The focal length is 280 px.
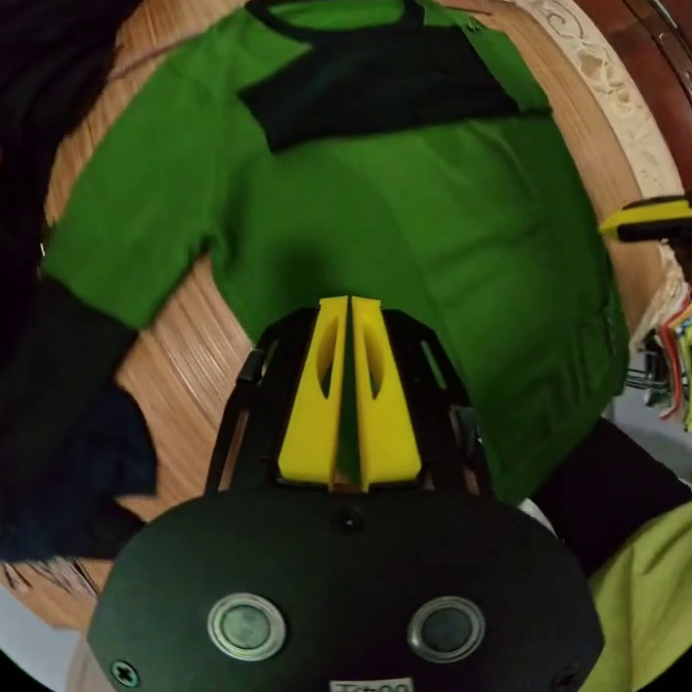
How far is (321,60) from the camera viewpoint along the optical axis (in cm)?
17.4

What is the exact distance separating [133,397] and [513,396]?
40.0cm

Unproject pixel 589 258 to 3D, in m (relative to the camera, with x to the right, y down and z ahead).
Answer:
(0.359, -0.114, 0.294)

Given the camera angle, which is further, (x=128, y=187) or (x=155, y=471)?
(x=155, y=471)

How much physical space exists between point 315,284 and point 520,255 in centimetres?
23.3

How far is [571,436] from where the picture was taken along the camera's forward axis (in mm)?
324

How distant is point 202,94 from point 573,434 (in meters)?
0.623

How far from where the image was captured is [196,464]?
0.233m

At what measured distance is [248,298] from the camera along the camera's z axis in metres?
0.217

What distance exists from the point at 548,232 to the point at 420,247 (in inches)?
7.66

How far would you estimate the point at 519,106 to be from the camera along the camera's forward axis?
0.232 meters

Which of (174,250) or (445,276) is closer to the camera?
(174,250)

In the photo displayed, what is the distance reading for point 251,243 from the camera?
0.210m

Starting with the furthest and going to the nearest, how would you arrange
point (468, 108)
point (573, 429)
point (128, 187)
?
point (573, 429) > point (468, 108) > point (128, 187)

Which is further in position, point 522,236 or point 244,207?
point 522,236

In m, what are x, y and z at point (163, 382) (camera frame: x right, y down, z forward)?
(-0.162, 0.037, 0.216)

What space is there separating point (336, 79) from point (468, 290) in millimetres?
245

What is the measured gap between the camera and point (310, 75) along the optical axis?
17.4cm

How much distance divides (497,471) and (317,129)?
0.421 meters

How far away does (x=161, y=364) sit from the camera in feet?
0.699

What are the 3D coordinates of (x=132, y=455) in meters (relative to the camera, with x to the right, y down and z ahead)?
(-0.201, 0.112, 0.206)

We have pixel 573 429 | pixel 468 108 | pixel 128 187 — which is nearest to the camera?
pixel 128 187

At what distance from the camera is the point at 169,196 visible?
0.177 metres
